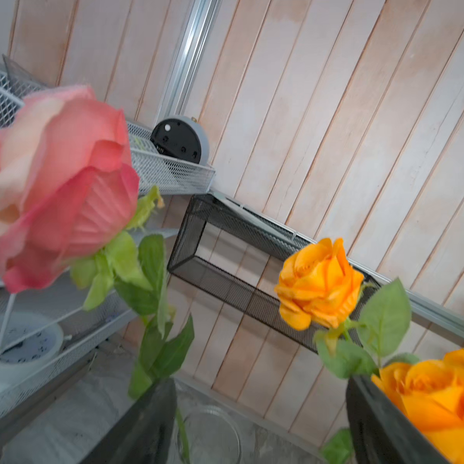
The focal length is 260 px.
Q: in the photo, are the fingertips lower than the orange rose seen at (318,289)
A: yes
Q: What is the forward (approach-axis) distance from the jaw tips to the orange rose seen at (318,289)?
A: 8.2 centimetres
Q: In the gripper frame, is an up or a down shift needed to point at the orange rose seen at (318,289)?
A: down
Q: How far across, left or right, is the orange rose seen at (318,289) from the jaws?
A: right: 3.9 centimetres
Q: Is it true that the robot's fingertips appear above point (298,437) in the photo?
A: yes
